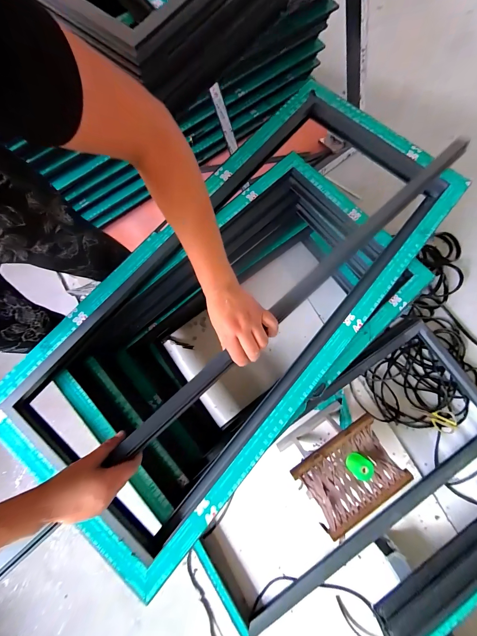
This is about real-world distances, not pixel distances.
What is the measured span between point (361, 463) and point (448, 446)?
587 millimetres

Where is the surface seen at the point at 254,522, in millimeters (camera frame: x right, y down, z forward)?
(70, 909, 1168)

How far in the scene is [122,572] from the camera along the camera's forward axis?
0.542 metres

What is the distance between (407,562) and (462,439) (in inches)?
20.59

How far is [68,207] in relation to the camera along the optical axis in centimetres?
59.0

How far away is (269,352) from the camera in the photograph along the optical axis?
3.884 feet

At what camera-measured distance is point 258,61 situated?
1.027 m

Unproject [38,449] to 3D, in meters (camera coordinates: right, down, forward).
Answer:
(-0.456, 0.299, 0.591)

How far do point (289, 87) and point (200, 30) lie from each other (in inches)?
42.61

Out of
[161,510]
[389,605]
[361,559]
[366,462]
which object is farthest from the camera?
[361,559]

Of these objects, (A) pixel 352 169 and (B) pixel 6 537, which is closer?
(B) pixel 6 537

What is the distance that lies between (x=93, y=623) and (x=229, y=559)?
21.06 inches

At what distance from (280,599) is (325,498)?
515 mm

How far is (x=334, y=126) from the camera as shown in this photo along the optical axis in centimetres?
81.0

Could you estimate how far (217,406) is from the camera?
1.118m

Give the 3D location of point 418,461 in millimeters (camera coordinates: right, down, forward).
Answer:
(759, 605, 1105)

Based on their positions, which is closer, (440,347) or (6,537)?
(6,537)

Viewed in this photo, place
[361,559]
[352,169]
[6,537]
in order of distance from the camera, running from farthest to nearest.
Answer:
[352,169]
[361,559]
[6,537]

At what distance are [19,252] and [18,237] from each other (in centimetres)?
3.8

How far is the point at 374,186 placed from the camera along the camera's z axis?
133.2cm

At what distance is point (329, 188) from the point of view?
0.802m

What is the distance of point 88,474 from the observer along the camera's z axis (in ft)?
1.203

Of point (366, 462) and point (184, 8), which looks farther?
point (366, 462)
